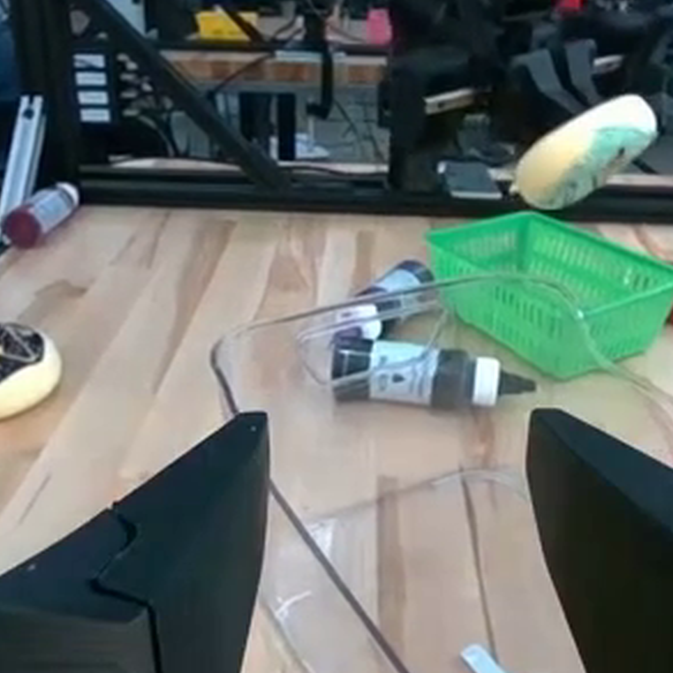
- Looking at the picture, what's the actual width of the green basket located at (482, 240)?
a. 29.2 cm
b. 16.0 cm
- b
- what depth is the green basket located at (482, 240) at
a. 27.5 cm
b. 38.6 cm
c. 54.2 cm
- c
